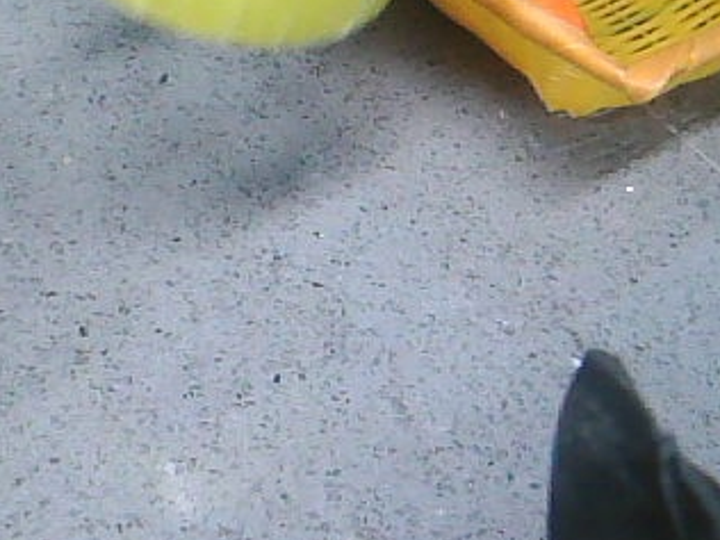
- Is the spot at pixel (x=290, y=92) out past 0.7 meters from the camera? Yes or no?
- No.
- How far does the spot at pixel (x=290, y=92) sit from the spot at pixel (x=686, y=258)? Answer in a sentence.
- The direct distance between the spot at pixel (x=686, y=258) and the spot at pixel (x=290, y=92) works out to 0.154 meters.
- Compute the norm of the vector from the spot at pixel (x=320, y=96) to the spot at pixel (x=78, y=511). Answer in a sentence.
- The Euclidean distance from the spot at pixel (x=320, y=96) to the spot at pixel (x=78, y=511) measures 0.185 meters.
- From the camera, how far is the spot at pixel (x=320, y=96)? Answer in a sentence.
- The z-distance from the camera to the spot at pixel (x=320, y=96) is 0.419 meters.
